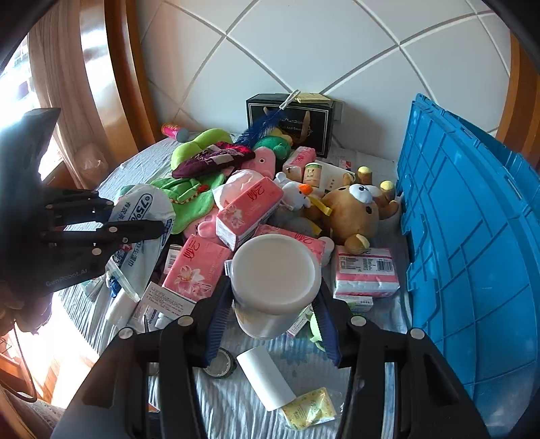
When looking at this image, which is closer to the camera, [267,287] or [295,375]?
[267,287]

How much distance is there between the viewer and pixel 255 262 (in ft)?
0.325

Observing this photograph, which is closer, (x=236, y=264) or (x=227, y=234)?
(x=236, y=264)

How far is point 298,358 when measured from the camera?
11.26 inches

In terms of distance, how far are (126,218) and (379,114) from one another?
76.3 centimetres

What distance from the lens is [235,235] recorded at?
0.996ft

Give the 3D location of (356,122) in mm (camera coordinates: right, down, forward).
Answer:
(310, -383, 627)

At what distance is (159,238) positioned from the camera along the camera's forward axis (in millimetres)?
167

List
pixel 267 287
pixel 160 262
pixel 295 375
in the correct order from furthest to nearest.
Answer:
pixel 160 262
pixel 295 375
pixel 267 287

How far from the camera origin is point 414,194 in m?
0.310

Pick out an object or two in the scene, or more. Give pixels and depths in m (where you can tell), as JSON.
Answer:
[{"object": "black gift box", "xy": [291, 122], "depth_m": 0.595}, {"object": "yellow sachet", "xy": [310, 408]}, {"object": "brown bear plush", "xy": [354, 209], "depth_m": 0.345}, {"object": "white roll", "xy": [266, 378], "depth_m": 0.239}, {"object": "white pill bottle", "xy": [275, 280], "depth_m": 0.094}, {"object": "blue crate", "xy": [472, 253]}]

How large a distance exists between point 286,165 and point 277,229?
210 millimetres

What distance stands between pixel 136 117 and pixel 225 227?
3.160 feet

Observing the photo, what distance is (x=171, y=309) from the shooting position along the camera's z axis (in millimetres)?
301

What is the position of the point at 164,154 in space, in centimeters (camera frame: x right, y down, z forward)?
(-44.0, -31.0, 75.0)

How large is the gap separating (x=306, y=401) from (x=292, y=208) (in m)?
0.320

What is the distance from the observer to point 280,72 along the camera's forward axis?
1.911 feet

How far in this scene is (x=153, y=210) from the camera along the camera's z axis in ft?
0.511
